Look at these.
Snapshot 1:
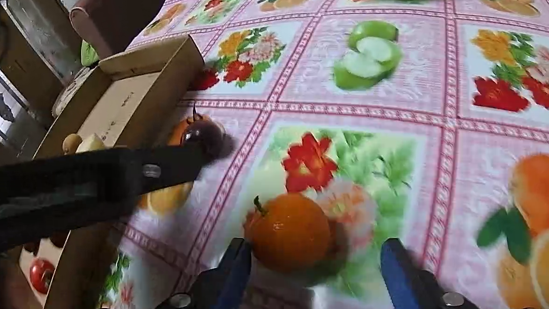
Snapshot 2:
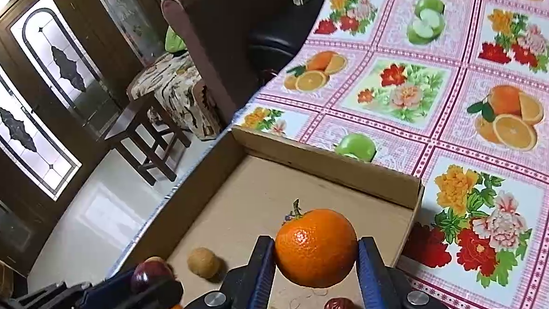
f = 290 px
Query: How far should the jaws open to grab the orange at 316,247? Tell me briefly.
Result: Close to 3.5 centimeters.
